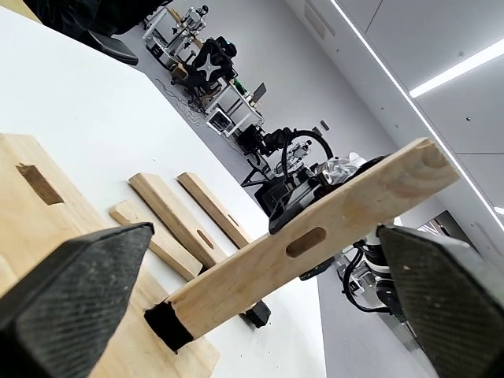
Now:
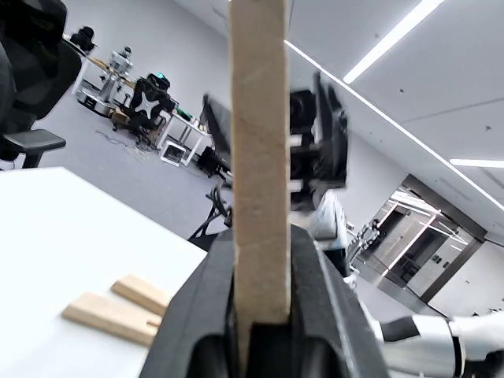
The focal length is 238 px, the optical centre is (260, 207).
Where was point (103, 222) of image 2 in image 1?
[173, 130]
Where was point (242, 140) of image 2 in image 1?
moved
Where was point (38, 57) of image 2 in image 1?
out of view
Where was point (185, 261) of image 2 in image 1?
[232, 192]
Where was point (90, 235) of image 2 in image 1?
[163, 133]
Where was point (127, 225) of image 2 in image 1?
[191, 142]
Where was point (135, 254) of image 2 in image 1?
[196, 166]
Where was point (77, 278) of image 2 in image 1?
[153, 157]
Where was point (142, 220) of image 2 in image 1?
[202, 145]
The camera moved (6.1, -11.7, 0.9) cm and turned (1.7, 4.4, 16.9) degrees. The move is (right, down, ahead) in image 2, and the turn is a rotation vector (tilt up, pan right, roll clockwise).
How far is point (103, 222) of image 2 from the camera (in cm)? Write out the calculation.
In image 1: (173, 130)
Lens distortion: small
Corrected for the turn = (173, 130) rotated by (-1.7, -4.4, -16.9) degrees = (134, 167)
Disparity in y = 167 - 222 = -55 px
Pixels from centre = 167 - 207 = -40 px
Depth = (focal length × move down - pixels from centre × move ahead) / disparity = (238 × (-11.7) - (-40) × 0.9) / (-55) = (-2784.6 - (-36)) / (-55) = -2748.6 / (-55) = 50.0 cm
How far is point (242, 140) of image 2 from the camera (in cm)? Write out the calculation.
In image 1: it moved, so can't triangulate
Depth ≈ 5.7 cm
